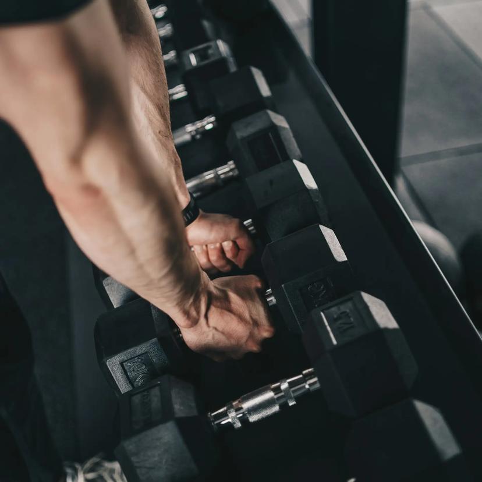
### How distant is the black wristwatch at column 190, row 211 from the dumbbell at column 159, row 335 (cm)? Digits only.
17.9

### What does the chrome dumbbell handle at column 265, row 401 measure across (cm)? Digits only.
3.0

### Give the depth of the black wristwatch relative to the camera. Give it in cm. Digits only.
90.3

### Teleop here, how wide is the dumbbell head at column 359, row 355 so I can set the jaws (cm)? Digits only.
10.6

